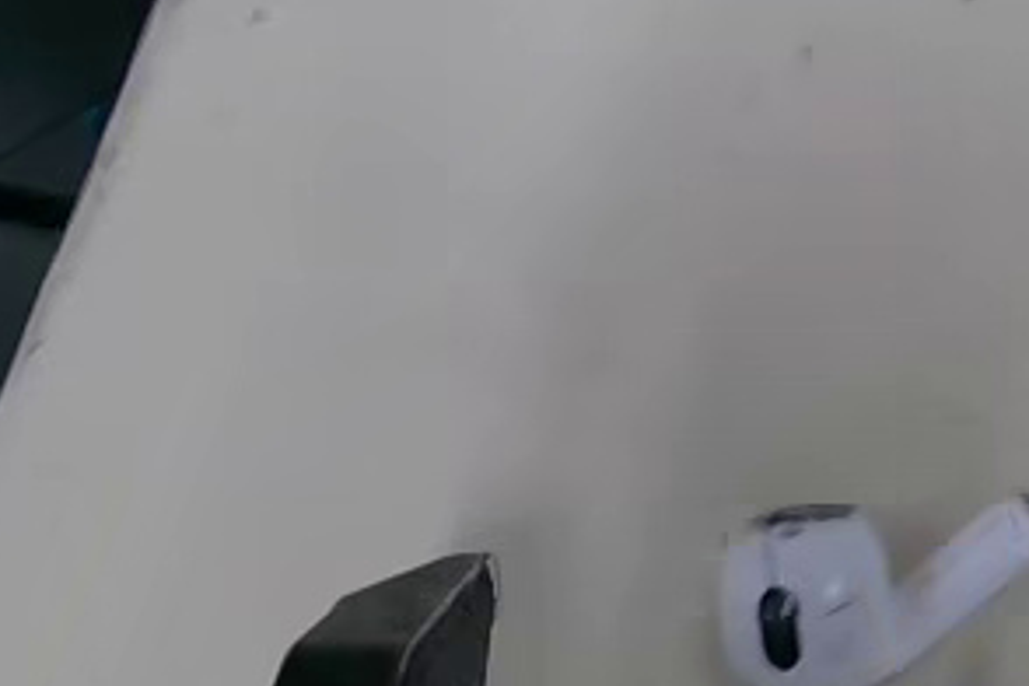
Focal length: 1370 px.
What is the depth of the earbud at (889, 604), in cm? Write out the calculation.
Actual size ≈ 2.6 cm
Opposite edges: (718, 611), (991, 601)
Size in the image = sqrt((991 - 718)^2 + (611 - 601)^2) = 273 px
Distance = focal length * actual size / size in the image = 1370 * 2.6 / 273 = 13.0 cm
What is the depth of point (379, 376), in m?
0.131
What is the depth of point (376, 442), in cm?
13.2
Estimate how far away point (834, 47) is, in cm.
12.9
